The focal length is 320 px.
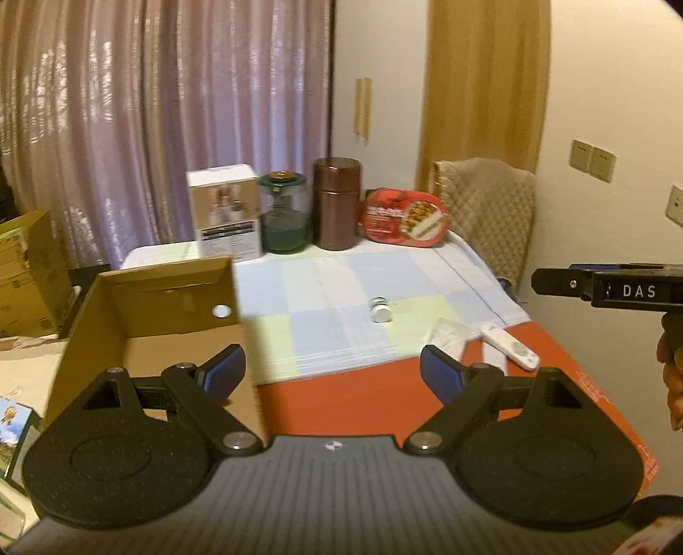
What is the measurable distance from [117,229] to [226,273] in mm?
1391

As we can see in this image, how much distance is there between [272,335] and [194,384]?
16.25 inches

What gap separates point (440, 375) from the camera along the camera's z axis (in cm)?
11.7

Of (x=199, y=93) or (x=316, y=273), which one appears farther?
(x=199, y=93)

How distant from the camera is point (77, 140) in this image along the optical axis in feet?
3.52

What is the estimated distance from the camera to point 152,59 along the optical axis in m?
0.98

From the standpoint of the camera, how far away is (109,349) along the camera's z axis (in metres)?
0.37

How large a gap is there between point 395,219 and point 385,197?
5.7cm

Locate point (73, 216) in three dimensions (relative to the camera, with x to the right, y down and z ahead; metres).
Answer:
(-1.380, -0.291, 1.249)

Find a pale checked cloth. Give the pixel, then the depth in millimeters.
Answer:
(342, 290), 596 millimeters

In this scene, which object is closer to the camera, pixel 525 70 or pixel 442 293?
pixel 442 293

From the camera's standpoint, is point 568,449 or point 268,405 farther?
point 268,405

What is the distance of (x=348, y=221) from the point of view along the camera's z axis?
0.71m

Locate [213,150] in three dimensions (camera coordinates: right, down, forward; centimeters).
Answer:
(-57.4, -57.8, 136.9)

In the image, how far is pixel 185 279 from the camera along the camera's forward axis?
42.3cm

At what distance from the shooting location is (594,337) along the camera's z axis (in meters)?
0.76

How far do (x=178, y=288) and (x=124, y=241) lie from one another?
1361 millimetres

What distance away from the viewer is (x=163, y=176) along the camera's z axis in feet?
4.19
